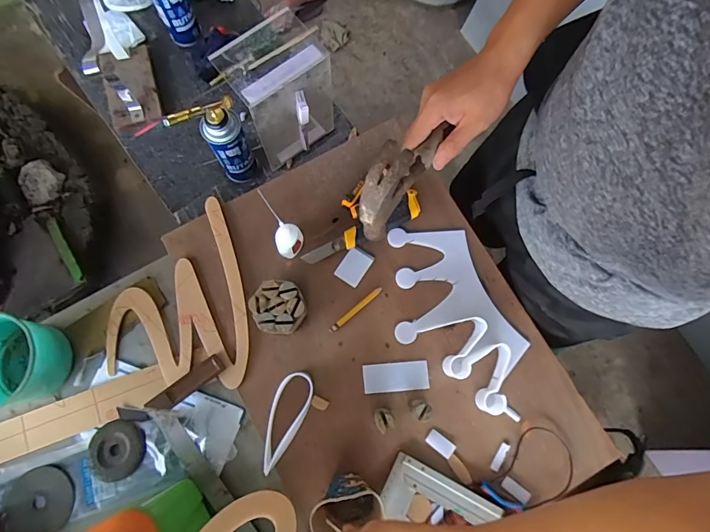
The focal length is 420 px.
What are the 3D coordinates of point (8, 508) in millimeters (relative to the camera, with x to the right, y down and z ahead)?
(-458, 320, 549)

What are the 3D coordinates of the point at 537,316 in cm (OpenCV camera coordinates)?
(27.1, 7.6, 61.7)

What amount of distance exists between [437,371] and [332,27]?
1.46 meters

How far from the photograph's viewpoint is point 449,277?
0.62 metres

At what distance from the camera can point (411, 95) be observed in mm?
1559

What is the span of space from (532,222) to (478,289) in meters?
0.13

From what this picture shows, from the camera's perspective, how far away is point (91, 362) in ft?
1.94

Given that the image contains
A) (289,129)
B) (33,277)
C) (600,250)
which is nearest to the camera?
(600,250)

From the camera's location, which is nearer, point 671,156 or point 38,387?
point 671,156

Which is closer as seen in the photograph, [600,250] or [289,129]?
[600,250]

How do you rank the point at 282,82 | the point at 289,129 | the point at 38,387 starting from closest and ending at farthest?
the point at 38,387 → the point at 282,82 → the point at 289,129

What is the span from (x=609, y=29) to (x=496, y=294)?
15.32 inches

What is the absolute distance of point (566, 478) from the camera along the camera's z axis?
0.57 metres

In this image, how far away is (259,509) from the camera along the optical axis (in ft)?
1.38

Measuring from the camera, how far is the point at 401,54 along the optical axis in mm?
1558

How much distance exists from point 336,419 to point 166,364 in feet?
0.83

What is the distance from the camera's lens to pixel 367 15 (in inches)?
62.81

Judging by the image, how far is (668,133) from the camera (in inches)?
11.08

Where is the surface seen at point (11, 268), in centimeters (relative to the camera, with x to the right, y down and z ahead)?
(-98.5, 0.7, 118.8)

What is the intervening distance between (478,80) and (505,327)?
0.34m

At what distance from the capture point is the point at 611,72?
30.7 centimetres

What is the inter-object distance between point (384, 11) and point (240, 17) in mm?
874

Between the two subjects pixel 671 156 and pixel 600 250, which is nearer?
pixel 671 156
